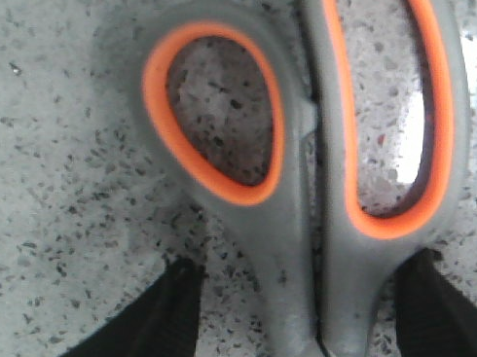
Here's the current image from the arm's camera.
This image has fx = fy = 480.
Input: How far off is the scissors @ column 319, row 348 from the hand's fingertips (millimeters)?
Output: The scissors @ column 319, row 348 sits 15mm from the gripper's fingertips.
